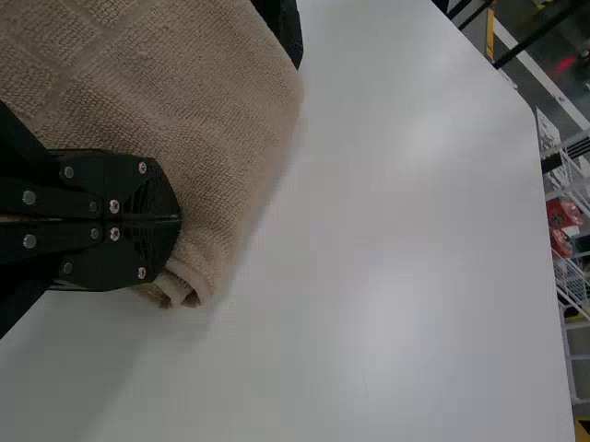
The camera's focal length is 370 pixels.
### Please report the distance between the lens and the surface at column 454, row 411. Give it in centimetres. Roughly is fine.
approximately 27 centimetres

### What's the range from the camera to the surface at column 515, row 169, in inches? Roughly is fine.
approximately 21 inches

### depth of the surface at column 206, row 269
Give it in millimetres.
approximately 189 millimetres

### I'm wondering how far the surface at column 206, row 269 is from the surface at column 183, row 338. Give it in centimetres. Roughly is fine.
approximately 4 centimetres

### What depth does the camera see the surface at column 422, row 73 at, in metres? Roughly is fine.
approximately 0.51 metres

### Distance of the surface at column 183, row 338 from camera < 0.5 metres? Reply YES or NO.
YES

